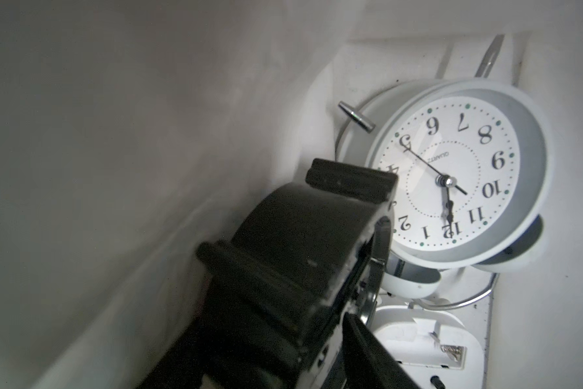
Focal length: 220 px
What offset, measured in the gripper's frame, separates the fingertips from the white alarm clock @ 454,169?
right by 12.6 centimeters, up by 3.3 centimeters, forward by 9.2 centimeters

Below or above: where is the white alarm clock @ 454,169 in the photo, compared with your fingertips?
above

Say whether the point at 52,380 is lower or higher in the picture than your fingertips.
lower

